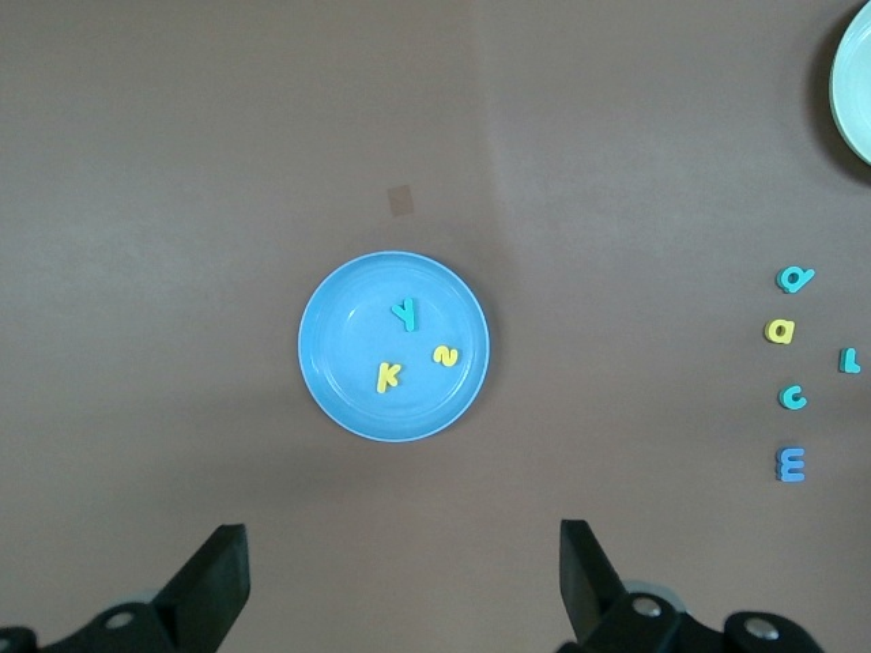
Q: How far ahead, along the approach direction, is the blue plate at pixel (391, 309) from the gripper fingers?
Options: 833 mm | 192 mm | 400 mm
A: 400 mm
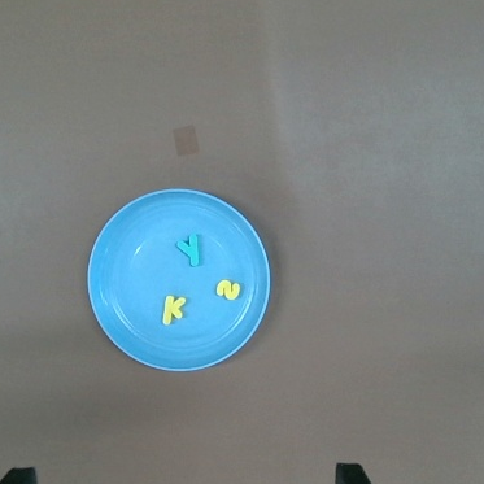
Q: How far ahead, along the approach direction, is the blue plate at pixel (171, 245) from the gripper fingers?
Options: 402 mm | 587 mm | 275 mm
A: 402 mm
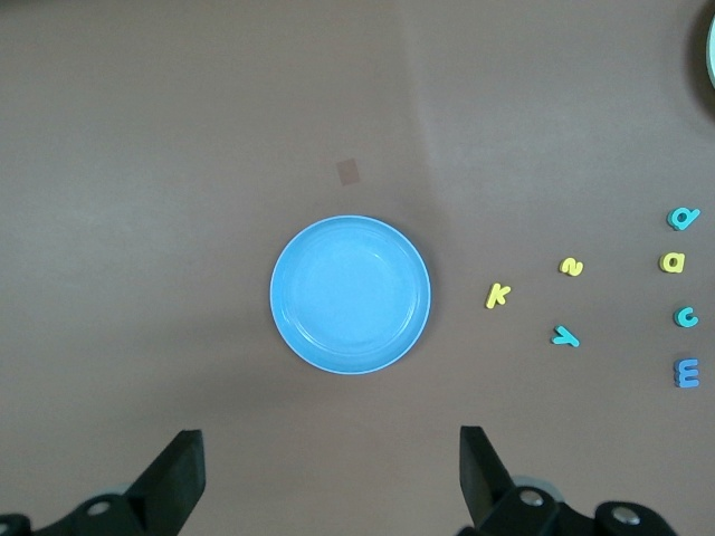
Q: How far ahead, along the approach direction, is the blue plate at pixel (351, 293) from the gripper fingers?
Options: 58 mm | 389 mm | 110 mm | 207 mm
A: 389 mm
